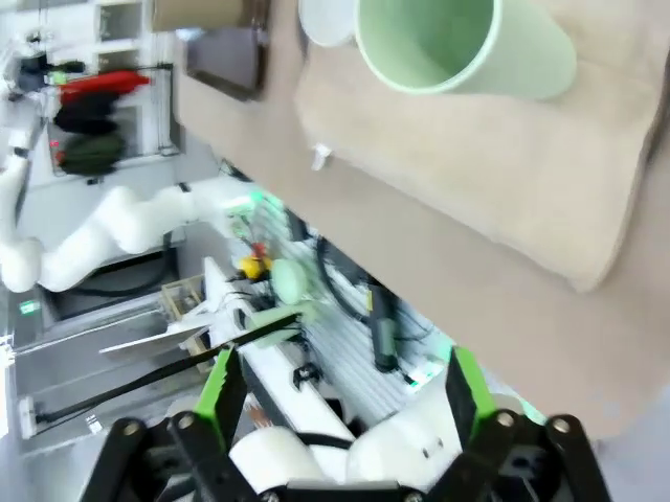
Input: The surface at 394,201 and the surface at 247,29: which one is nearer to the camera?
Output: surface at 394,201
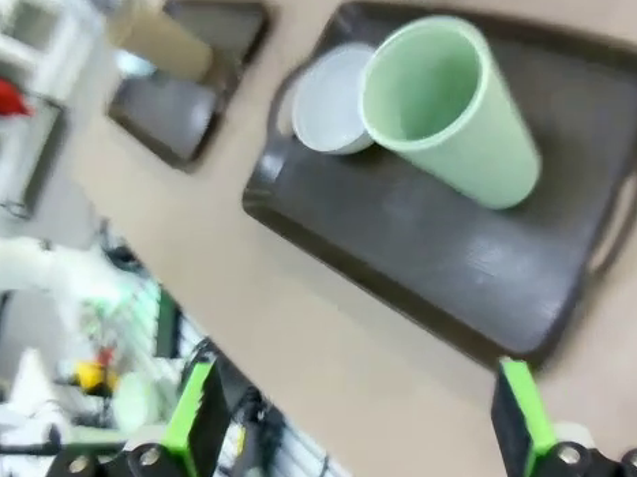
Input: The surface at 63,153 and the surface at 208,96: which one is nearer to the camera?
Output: surface at 208,96
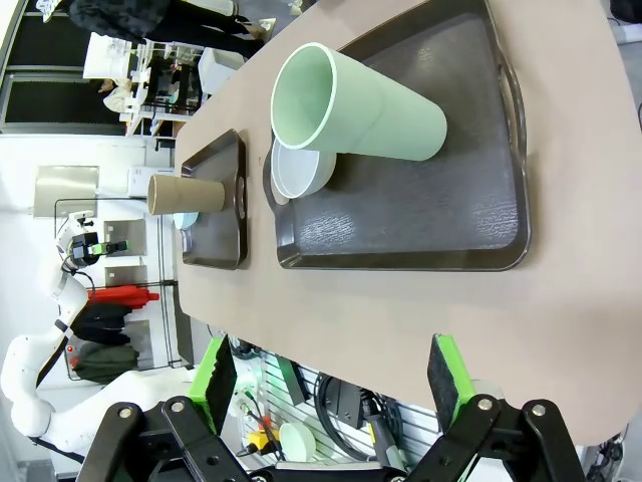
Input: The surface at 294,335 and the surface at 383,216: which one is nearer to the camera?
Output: surface at 383,216
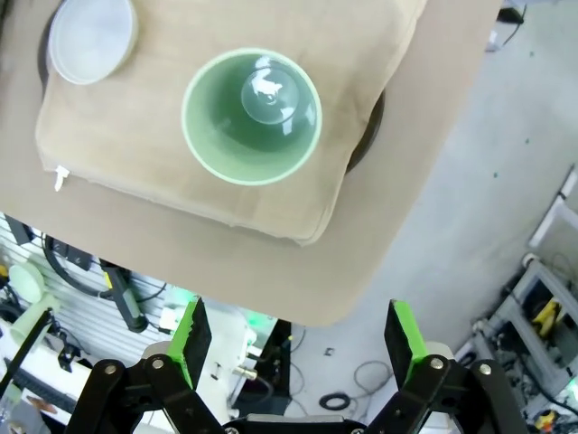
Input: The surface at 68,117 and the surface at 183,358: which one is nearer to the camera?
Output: surface at 183,358
